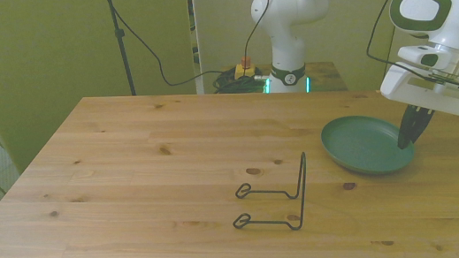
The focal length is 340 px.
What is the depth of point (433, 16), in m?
0.634
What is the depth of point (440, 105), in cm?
69.7
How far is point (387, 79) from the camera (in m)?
0.680
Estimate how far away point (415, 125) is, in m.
0.715
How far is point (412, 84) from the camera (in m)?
0.670
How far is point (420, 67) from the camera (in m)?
0.649
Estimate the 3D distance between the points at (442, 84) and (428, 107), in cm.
5.1
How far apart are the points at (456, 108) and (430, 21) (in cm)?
19.5
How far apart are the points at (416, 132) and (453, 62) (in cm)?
16.0
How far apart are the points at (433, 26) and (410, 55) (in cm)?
6.5
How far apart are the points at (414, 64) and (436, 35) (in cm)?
7.4
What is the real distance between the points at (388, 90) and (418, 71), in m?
0.063
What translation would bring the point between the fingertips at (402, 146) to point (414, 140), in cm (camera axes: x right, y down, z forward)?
1.7, -1.2, -1.5
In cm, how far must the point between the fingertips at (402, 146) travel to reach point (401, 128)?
4.1
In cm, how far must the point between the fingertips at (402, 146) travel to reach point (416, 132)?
4.2
